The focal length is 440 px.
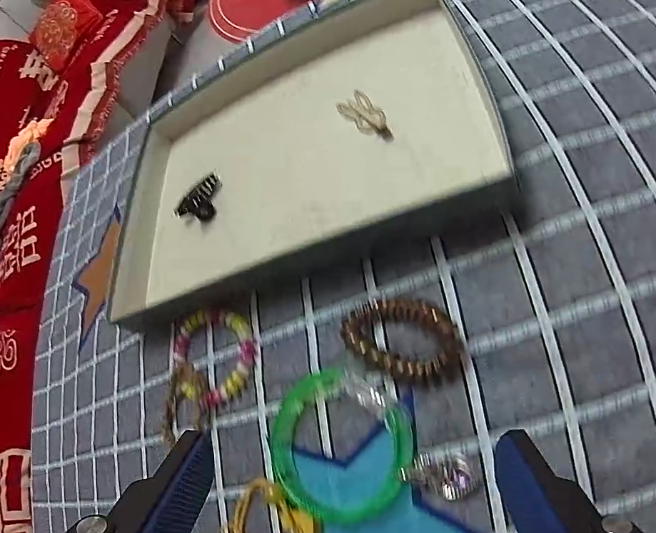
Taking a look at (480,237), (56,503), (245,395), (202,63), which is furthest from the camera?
(202,63)

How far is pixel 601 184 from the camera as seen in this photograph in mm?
183

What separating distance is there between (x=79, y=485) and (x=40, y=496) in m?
0.102

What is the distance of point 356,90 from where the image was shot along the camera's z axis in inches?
11.58

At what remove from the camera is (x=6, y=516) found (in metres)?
0.612

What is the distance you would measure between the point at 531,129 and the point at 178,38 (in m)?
2.322

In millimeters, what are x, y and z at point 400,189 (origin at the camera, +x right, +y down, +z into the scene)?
(40, -44, 241)

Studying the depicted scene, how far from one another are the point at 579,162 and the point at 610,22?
12.6 cm

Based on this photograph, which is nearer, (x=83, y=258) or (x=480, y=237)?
(x=480, y=237)

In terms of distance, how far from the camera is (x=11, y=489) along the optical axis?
2.120 ft

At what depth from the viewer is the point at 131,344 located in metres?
0.328

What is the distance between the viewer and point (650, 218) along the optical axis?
6.44 inches

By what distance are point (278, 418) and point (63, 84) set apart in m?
1.785

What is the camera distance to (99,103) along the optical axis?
1238mm

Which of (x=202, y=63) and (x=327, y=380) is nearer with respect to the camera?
(x=327, y=380)

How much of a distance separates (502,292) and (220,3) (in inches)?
39.12

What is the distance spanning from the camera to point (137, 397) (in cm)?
30.0

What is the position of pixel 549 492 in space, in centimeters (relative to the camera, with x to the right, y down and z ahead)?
(4.6, 4.6, 7.4)

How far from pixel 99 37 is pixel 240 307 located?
1.794 metres

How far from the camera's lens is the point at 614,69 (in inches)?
7.87

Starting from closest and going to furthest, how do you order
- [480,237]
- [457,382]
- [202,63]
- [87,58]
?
[457,382]
[480,237]
[87,58]
[202,63]

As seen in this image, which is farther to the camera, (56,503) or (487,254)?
(56,503)

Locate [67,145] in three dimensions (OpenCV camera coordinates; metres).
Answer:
(-0.768, -0.381, 1.105)
